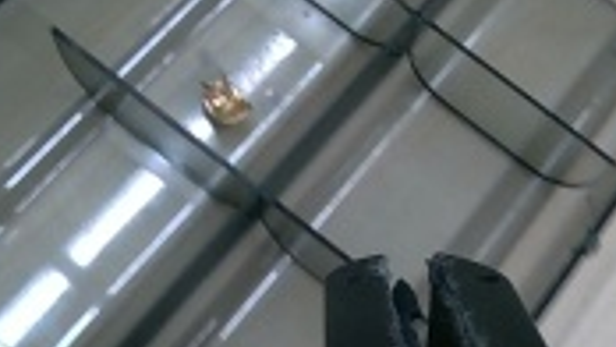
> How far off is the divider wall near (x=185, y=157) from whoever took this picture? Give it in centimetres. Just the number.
19.3
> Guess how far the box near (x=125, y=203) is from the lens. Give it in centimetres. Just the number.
19.2
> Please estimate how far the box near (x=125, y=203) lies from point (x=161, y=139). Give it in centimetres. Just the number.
1.8
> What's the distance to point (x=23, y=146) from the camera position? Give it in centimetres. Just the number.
19.5
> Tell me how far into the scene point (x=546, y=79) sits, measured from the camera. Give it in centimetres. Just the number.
21.6
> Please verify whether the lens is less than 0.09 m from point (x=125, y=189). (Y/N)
N
